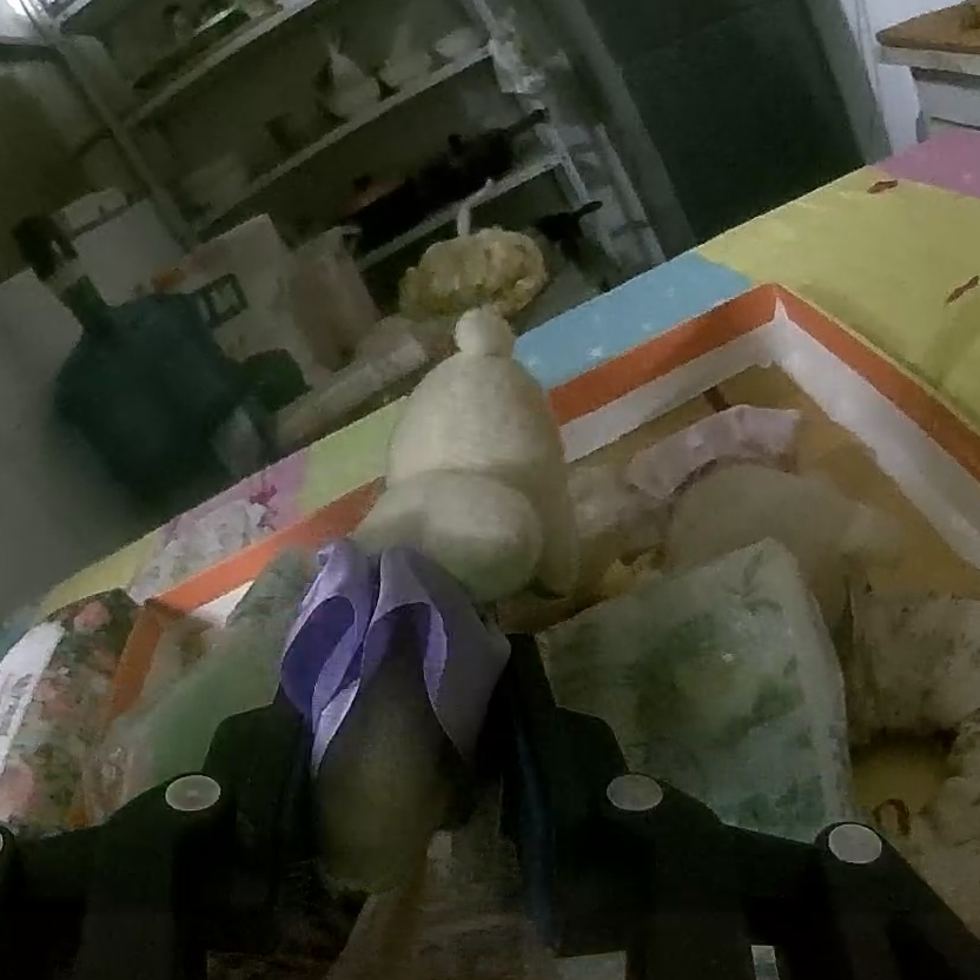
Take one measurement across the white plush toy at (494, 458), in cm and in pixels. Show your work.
Physical size: about 3.4 cm
Edge pixels: (398, 423), (567, 486)
Apparent size = sqrt((567 - 398)^2 + (486 - 423)^2) = 180 px
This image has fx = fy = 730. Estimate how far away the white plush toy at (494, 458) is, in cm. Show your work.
Distance from the camera = focal length * physical size / apparent size = 730 * 3.4 / 180 = 13.8 cm
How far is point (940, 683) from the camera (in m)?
0.118
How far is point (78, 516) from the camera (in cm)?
95.7
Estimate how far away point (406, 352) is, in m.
0.998
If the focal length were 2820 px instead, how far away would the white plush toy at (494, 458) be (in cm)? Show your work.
Distance from the camera = focal length * physical size / apparent size = 2820 * 3.4 / 180 = 53.3 cm
